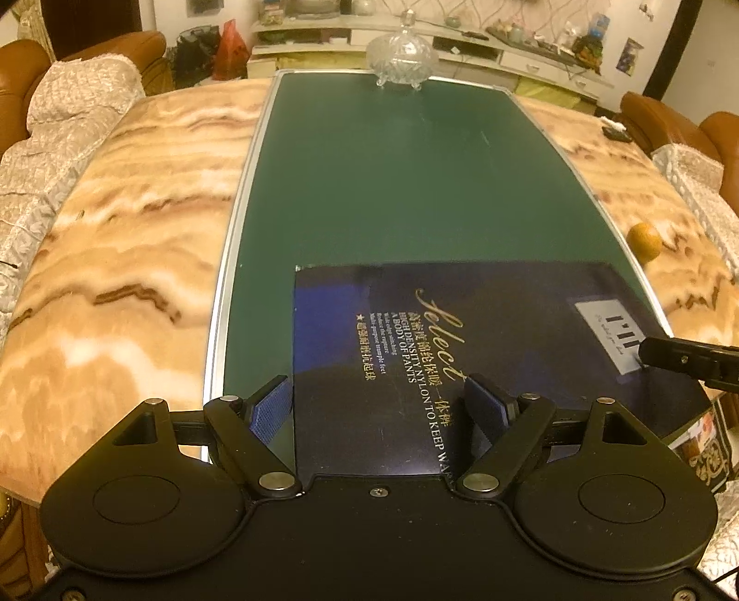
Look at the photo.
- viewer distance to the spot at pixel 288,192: 41.7 centimetres
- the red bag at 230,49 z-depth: 144.4 centimetres
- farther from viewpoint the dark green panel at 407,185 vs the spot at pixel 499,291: the dark green panel at 407,185
